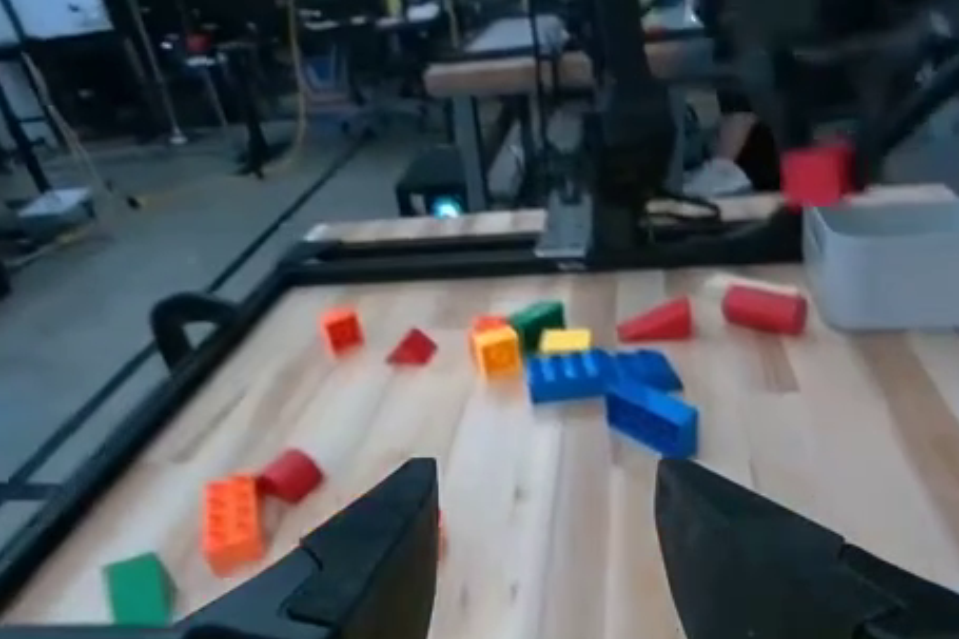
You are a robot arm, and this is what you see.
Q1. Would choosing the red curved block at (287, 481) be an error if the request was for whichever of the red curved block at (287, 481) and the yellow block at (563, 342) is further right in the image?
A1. Yes

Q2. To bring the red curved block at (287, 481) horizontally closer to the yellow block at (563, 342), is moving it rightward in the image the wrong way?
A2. No

